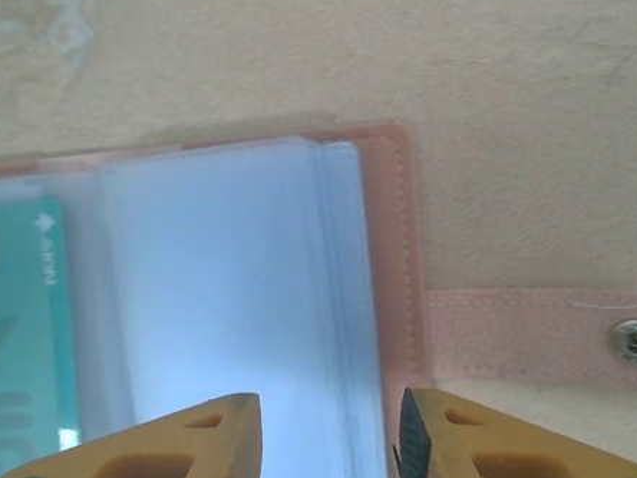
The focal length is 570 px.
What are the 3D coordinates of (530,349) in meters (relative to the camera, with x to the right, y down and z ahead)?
(0.051, 0.027, 0.136)

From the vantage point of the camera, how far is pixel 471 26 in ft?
0.443

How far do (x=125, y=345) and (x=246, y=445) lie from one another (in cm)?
7.9

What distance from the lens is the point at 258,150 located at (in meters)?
0.146

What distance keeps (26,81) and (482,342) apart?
142 mm

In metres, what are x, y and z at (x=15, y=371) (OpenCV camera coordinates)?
(-0.081, 0.035, 0.154)

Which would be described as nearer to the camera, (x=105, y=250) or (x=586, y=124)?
(x=586, y=124)

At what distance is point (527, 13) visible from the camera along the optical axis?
13.3 cm

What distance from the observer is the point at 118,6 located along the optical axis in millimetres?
152

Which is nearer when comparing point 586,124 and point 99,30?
point 586,124

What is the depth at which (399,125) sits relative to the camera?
0.140m

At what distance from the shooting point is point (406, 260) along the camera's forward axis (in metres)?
0.141

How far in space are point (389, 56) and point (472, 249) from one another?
5.2 centimetres

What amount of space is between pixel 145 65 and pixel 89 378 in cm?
8.5

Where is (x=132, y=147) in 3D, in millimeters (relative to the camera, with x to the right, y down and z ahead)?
(-50, -25, 153)

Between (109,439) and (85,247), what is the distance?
90mm

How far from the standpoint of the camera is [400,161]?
14.0 cm

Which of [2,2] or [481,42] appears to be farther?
[2,2]

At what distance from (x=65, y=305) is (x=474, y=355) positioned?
0.350 ft

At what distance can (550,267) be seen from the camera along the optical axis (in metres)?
0.135

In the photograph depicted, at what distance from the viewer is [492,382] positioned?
139mm
